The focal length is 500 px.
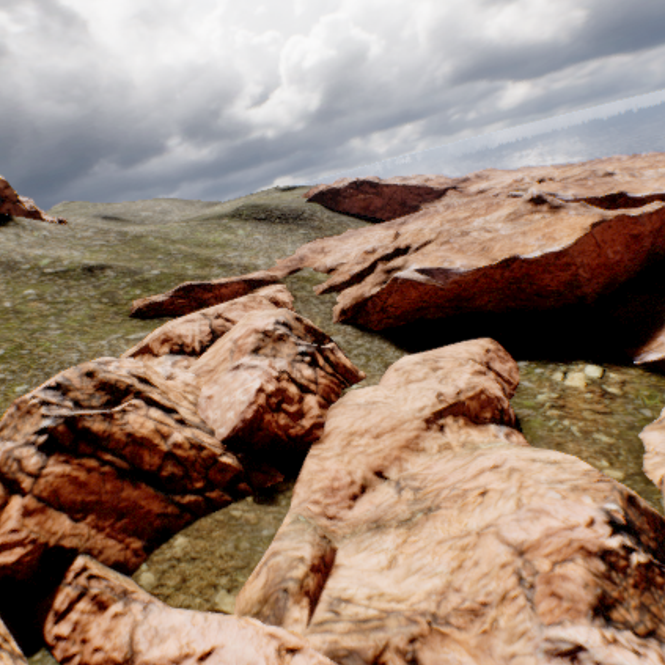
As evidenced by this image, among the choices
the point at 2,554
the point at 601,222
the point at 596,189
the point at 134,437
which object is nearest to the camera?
the point at 2,554

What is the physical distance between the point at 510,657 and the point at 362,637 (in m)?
5.21

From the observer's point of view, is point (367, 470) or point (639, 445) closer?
point (367, 470)

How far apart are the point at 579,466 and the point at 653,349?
2661 cm

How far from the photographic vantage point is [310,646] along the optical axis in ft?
63.8

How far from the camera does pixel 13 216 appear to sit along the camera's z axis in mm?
70916

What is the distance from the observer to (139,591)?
22551 millimetres

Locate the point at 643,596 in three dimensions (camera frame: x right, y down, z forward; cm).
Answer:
(1057, 907, 1854)

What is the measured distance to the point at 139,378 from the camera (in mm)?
32345

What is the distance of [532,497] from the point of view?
73.6ft

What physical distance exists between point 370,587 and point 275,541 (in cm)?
499

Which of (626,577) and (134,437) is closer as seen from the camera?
(626,577)

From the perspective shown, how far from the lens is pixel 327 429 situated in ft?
110

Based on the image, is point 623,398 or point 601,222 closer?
point 623,398

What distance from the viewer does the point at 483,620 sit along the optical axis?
1995cm

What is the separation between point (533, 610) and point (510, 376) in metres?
24.8

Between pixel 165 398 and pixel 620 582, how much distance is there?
84.1ft

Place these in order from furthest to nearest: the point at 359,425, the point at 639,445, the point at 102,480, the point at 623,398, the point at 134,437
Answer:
the point at 623,398 > the point at 639,445 > the point at 359,425 > the point at 134,437 > the point at 102,480

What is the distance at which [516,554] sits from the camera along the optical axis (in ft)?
68.4

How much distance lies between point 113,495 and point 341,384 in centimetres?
1830

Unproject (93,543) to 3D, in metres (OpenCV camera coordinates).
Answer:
(-11.75, 10.28, 23.82)

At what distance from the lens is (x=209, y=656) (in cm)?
1944

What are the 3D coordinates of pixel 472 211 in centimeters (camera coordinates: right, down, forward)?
(2023, -1794, 7610)
